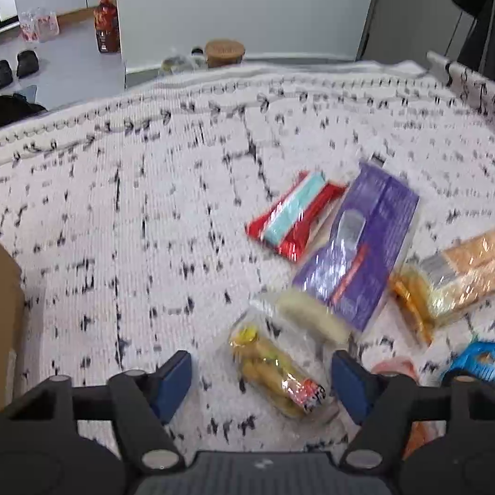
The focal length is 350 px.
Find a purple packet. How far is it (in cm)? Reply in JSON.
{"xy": [347, 273], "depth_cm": 16.1}
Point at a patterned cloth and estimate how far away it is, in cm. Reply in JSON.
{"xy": [121, 204], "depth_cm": 21.4}
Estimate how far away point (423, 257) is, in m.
0.201
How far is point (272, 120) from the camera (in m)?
0.258
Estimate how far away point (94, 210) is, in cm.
21.1
